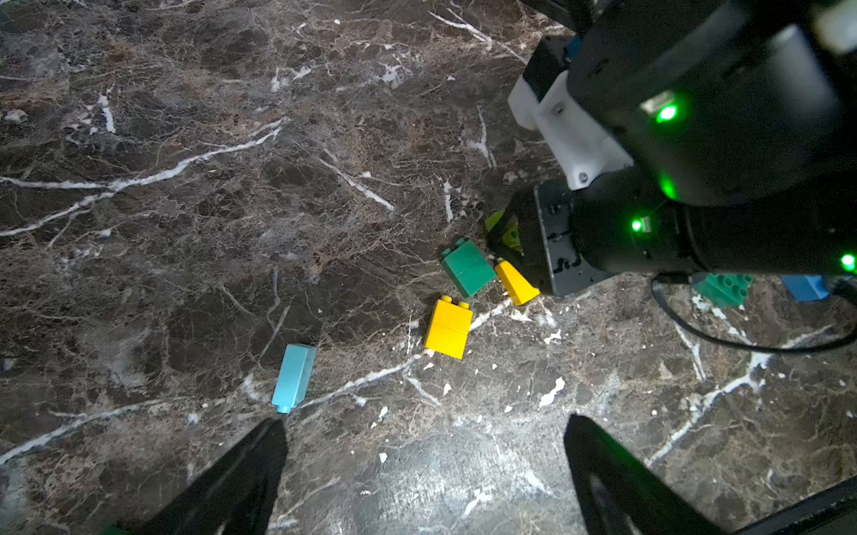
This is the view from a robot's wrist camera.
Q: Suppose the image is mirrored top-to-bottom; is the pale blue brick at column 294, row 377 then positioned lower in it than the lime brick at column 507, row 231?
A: no
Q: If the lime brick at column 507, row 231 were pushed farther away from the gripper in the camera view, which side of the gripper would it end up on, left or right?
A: right
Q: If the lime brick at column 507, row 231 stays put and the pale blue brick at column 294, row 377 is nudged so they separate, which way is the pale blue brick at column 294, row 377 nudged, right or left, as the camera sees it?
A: left
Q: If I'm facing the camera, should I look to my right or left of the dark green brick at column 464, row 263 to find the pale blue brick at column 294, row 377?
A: right
